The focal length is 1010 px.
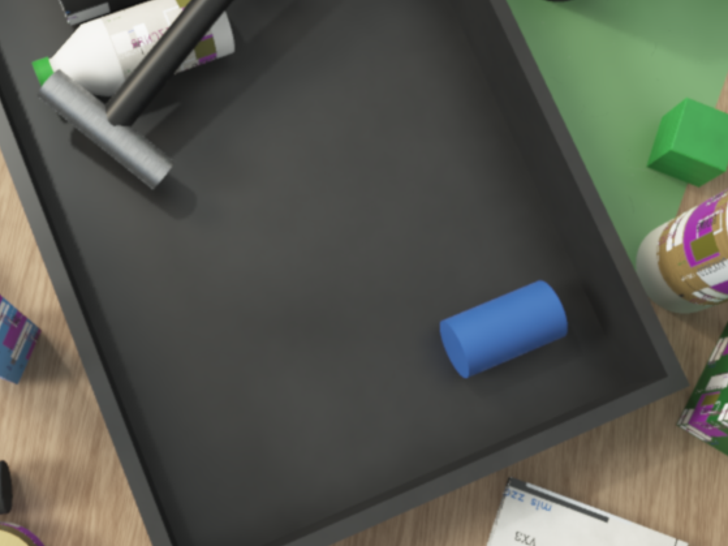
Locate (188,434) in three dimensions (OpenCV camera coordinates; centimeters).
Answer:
(-13.4, 12.3, 76.8)

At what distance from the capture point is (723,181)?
877 mm

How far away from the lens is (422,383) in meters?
0.802

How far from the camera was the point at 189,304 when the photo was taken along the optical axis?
787 mm

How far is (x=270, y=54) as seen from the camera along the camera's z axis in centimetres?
83.7

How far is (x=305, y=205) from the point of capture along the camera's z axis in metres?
0.816

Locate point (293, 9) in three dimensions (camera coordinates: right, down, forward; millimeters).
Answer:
(-59, -221, 848)

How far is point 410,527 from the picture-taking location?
2.566 ft

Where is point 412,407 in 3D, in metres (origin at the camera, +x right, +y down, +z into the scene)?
(0.037, 0.105, 0.797)

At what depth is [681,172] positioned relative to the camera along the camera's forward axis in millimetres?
855

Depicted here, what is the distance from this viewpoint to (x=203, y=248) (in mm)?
797

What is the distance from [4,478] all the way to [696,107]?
0.607 meters

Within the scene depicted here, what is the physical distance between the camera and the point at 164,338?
30.67 inches
